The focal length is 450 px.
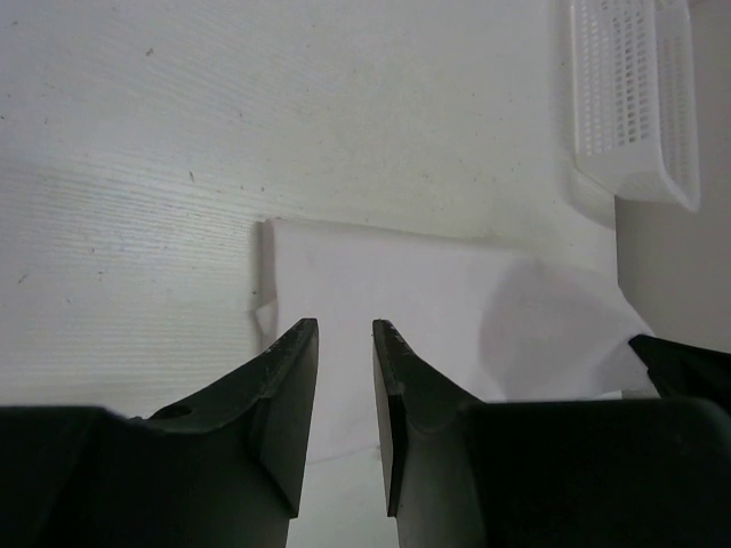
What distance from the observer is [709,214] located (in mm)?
662

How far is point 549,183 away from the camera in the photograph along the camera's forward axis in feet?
1.784

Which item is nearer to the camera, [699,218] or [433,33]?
[433,33]

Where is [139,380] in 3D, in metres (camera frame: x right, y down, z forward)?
(-0.106, 0.049, 0.215)

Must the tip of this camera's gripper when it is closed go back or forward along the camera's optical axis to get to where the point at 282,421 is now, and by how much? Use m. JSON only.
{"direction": "back", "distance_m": 0.059}

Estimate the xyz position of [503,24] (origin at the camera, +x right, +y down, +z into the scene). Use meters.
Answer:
(0.162, -0.283, 0.488)

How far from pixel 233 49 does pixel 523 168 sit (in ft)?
1.163

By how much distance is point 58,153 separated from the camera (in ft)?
0.650

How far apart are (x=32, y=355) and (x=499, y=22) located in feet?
1.710

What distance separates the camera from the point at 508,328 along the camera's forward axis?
1.399 feet

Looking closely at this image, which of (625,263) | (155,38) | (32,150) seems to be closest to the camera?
(32,150)

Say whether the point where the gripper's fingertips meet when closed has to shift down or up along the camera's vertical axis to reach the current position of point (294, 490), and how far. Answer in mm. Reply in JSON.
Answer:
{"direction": "down", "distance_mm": 34}

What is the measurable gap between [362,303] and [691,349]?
258mm

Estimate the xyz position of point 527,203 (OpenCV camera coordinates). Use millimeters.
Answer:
(192, -86, 500)

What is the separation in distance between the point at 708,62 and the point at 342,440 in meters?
0.810

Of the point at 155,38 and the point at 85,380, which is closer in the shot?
the point at 85,380

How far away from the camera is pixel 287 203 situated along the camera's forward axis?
28.0 centimetres

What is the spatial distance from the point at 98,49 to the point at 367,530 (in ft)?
1.085

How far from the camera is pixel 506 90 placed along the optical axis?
1.584 feet

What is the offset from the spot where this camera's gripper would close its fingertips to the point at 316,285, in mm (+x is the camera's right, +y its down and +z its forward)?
(-21, -13, 142)

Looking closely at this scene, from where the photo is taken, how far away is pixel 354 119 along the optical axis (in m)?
0.324

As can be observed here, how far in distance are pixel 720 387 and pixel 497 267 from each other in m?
0.194

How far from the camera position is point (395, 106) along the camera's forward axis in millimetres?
356

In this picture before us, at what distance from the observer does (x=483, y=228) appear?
43.4cm

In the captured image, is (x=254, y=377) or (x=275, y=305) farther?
(x=275, y=305)

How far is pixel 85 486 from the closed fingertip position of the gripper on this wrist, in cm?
11.7

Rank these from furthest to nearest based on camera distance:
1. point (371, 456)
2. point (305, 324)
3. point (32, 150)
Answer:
point (371, 456)
point (32, 150)
point (305, 324)
